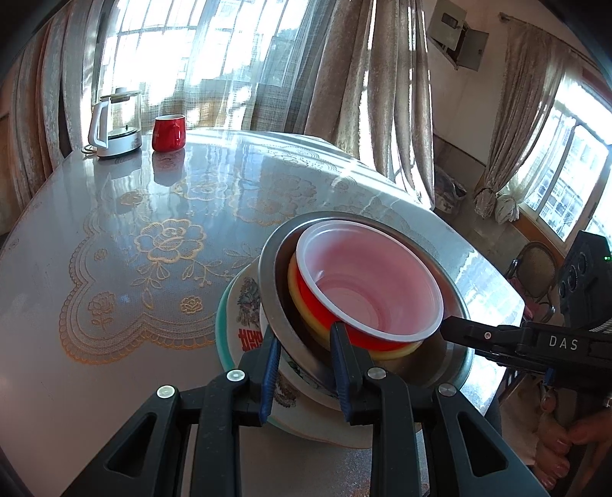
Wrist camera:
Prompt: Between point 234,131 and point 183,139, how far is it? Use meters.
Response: 0.298

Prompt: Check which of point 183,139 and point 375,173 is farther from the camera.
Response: point 375,173

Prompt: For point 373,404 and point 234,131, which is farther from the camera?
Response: point 234,131

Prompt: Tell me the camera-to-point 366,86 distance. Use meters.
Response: 0.790

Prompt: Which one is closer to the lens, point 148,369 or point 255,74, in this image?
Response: point 148,369

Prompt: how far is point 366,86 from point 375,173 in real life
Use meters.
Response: 0.509

